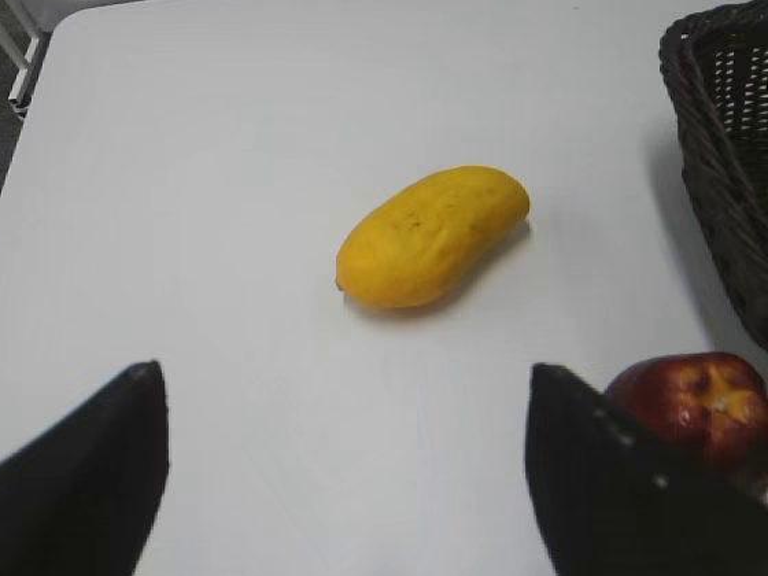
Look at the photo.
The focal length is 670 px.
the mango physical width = 61 mm
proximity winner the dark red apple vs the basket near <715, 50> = the dark red apple
